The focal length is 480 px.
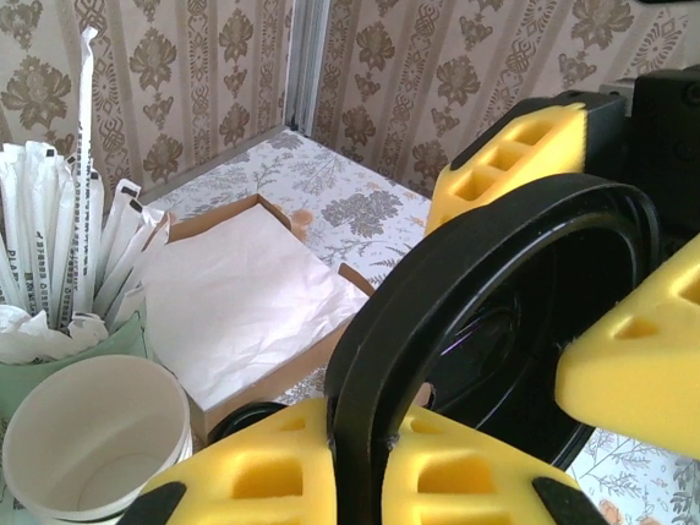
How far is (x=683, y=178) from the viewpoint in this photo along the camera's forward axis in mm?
134

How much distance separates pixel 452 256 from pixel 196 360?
0.384m

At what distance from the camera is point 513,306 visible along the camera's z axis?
0.122m

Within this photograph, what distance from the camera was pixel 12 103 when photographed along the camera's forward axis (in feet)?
1.465

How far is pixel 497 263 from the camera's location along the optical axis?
0.069 metres

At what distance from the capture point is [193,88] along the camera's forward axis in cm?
63.5

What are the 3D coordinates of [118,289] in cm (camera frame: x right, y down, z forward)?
(-16.3, 1.9, 33.3)

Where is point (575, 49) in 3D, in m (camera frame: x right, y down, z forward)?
(0.280, -0.264, 0.582)

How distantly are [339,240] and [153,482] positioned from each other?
0.566m

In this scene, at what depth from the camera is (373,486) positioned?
0.074m

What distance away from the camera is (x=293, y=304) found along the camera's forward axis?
48.1 cm

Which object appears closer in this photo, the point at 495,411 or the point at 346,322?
the point at 495,411

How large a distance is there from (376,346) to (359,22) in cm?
75.1

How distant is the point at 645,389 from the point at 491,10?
649 millimetres

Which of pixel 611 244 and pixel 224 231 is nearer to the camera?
pixel 611 244

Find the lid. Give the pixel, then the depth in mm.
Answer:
(492, 326), 121 mm

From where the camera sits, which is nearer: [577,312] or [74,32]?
[577,312]

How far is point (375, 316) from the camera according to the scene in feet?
0.245
